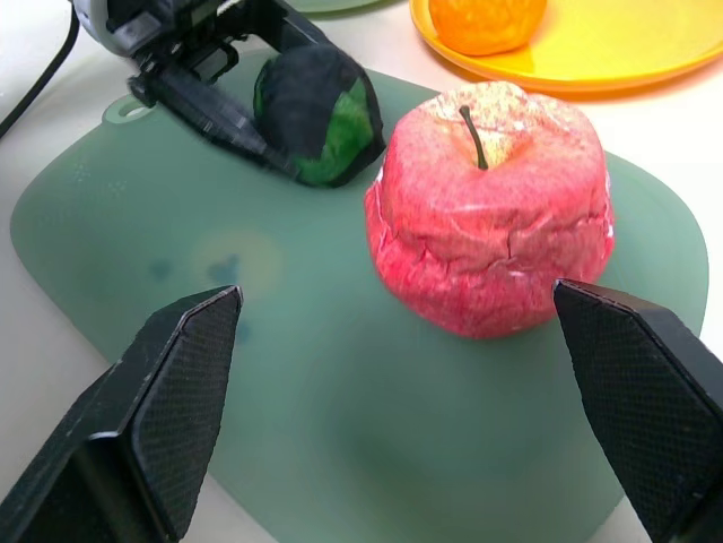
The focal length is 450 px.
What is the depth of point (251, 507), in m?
0.135
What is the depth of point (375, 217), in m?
0.142
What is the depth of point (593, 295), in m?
0.084
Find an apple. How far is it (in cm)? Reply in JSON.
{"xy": [490, 227], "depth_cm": 11.3}
